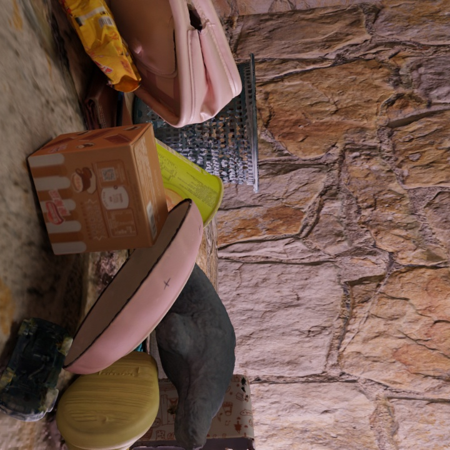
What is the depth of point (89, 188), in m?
0.48
